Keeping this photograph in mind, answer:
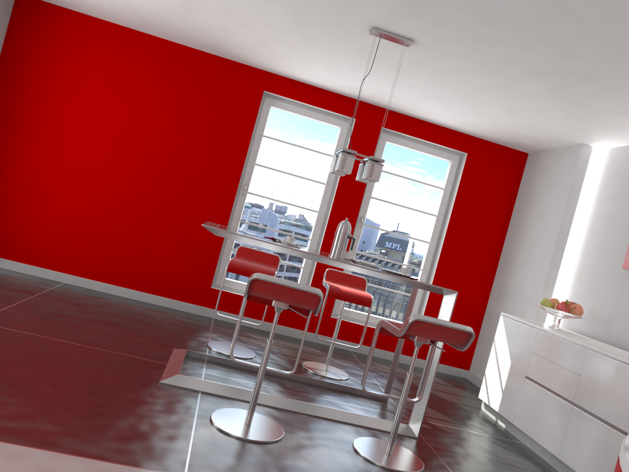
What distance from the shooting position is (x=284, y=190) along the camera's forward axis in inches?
229

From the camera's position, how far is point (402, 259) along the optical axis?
238 inches

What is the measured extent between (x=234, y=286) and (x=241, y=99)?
6.39 feet

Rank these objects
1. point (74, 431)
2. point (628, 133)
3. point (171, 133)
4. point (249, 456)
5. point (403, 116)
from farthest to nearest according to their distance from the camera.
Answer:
point (403, 116), point (171, 133), point (628, 133), point (249, 456), point (74, 431)

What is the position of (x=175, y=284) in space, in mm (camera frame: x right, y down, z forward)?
(-1415, 493, 5564)

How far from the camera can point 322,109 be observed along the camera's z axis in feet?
18.7

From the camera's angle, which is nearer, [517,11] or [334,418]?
[517,11]

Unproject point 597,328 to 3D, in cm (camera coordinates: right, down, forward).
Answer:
(239, 78, 460)

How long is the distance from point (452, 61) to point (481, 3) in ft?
3.14

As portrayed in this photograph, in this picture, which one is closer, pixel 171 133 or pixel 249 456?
pixel 249 456

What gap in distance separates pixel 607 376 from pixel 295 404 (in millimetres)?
1968

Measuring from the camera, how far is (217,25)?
4.60 m

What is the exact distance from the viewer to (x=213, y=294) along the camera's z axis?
5.63 meters

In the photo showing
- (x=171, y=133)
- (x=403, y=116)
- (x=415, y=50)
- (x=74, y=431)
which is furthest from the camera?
(x=403, y=116)

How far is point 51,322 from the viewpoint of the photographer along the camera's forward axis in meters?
3.96

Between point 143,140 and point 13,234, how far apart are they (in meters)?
1.55

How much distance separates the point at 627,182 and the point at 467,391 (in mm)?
2437

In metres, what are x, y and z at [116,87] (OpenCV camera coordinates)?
(-1.96, -1.47, 5.39)

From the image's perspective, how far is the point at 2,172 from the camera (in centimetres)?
527

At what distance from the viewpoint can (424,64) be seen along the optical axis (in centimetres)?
419

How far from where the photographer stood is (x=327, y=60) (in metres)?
4.74

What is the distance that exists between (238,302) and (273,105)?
82.4 inches
